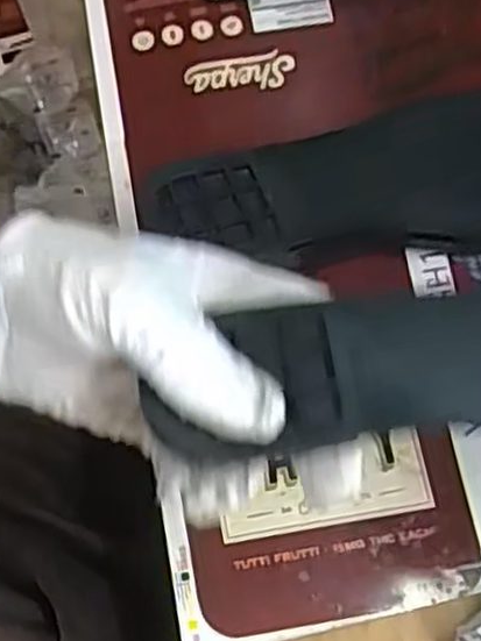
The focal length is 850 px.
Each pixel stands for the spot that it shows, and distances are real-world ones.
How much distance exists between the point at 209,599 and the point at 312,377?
0.176 meters

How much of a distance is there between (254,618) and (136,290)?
20.0 cm

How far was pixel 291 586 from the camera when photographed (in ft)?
1.288

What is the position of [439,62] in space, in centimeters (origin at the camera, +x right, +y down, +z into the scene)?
(11.3, -14.3, 50.4)

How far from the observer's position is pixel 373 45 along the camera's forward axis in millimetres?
507

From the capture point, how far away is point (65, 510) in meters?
0.510

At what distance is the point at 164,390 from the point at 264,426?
3.3 centimetres

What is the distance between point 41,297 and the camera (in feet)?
0.876

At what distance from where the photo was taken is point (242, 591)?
1.287 ft

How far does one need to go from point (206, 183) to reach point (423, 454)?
0.168 meters

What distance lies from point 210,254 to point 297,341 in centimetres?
4.5

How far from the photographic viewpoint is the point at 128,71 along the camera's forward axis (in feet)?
1.670

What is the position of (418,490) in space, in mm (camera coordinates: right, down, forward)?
(88, 85, 412)

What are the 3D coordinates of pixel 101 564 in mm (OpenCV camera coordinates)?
(-84, 149, 499)

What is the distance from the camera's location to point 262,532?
1.327 ft

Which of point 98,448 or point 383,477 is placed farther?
point 98,448

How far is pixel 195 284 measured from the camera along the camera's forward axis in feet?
0.916

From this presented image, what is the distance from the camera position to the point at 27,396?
0.985 ft

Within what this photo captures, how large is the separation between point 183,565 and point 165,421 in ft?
0.530
